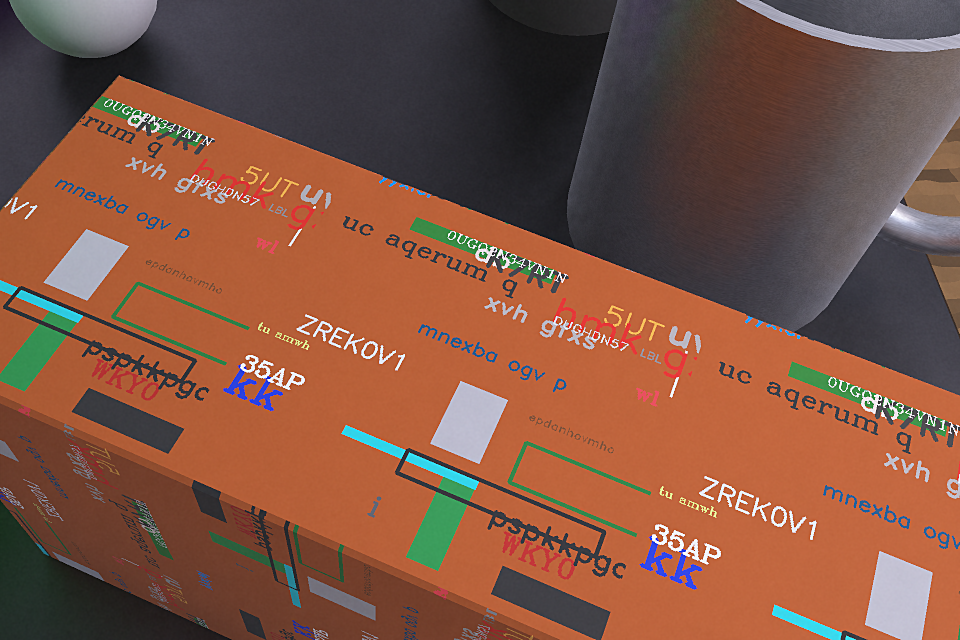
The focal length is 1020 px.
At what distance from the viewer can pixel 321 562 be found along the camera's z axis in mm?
142

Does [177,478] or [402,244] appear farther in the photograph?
[402,244]

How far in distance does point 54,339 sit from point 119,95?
0.158 ft

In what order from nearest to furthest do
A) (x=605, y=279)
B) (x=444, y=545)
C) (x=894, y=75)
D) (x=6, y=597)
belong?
(x=444, y=545)
(x=605, y=279)
(x=894, y=75)
(x=6, y=597)

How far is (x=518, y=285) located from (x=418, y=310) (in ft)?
0.054

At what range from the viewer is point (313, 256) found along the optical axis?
0.158 metres

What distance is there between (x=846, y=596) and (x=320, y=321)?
0.083 metres

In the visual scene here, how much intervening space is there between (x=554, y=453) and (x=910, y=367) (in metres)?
0.156

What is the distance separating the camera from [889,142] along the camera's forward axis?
0.199 metres

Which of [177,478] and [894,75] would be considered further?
[894,75]

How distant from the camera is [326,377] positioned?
14.7 cm

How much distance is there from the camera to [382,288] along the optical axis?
0.156m

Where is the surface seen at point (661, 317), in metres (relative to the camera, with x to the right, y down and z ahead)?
(0.028, 0.000, 0.158)

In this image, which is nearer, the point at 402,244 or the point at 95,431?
the point at 95,431

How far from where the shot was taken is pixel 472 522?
0.137 m

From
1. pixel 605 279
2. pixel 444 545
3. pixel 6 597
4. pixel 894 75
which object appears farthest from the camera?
pixel 6 597

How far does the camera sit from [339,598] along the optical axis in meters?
0.153

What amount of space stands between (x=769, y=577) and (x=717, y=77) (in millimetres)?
100

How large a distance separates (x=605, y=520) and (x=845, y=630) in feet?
0.112

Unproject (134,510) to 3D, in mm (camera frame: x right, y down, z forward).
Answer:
(-54, 30, 159)

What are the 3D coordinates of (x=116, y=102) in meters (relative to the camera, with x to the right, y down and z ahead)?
(-0.061, -0.037, 0.171)

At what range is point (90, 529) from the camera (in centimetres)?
18.1

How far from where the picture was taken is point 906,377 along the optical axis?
0.512 ft
